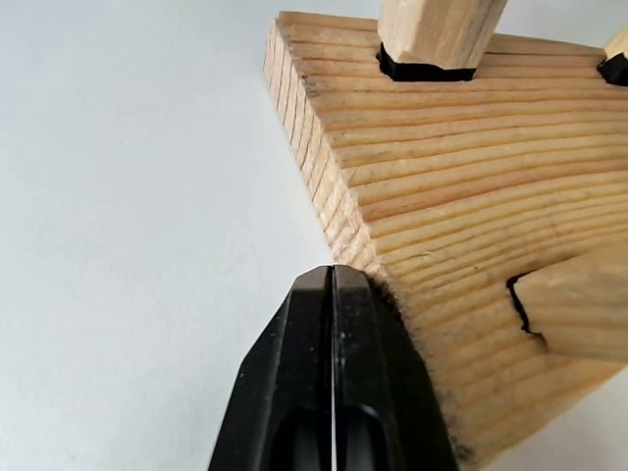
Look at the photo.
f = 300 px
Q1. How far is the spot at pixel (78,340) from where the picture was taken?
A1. 8.8 cm

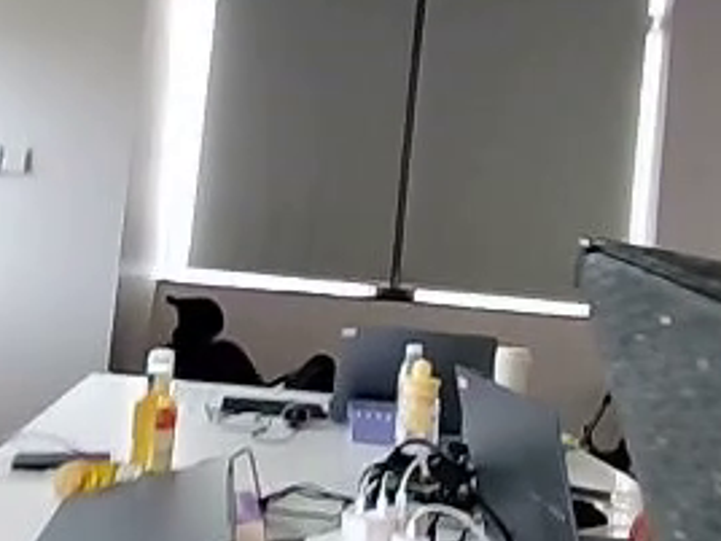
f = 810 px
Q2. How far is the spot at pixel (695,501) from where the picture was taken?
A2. 8.1 cm

